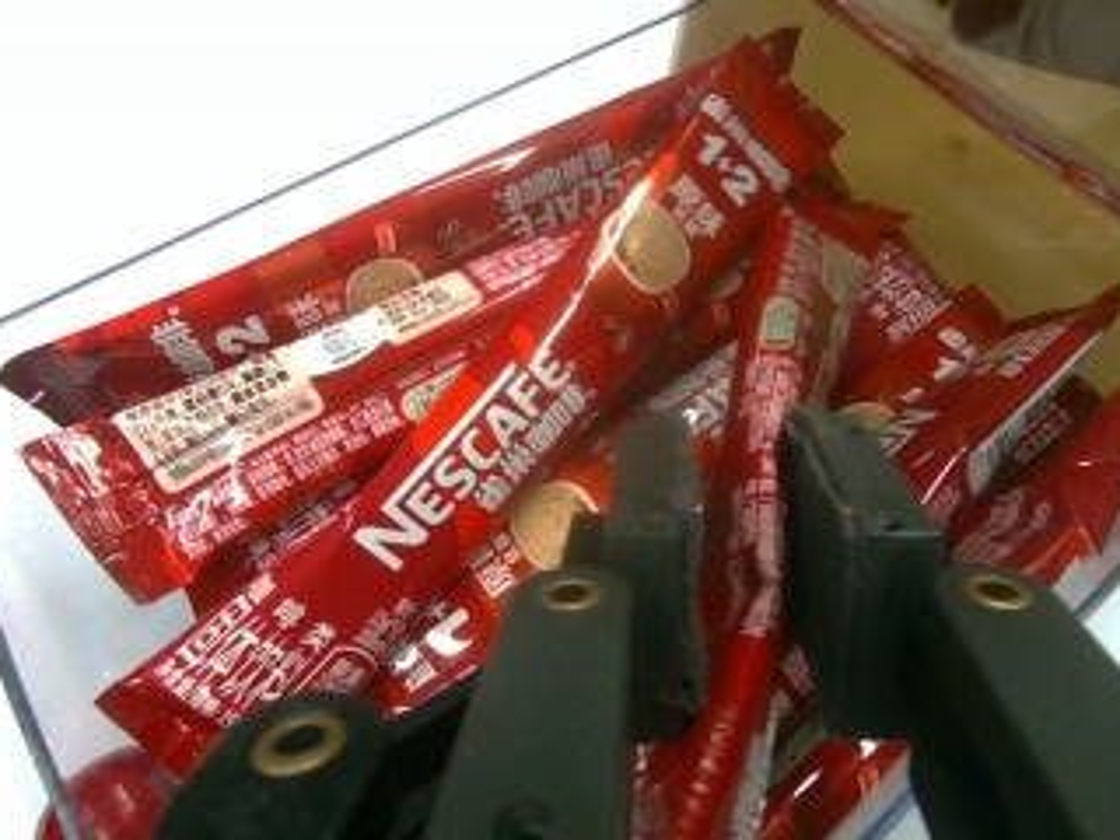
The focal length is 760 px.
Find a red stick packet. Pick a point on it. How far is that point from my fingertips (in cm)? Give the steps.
Where the fingertips would meet: at (727, 478), depth ≈ 11.2 cm
Red stick packet: at (306, 631), depth ≈ 10.0 cm
Ahead = object depth − fingertip depth = 10.0 − 11.2 = -1.2 cm
Right of the fingertips ≈ -5.7 cm
Down from the fingertips ≈ 1.9 cm
Straight-line distance = √(ahead² + right² + down²) = √((-1.2)² + (-5.7)² + 1.9²) = 6.1 cm
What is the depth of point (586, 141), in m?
0.137
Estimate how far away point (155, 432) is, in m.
0.107
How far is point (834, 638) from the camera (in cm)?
7.7
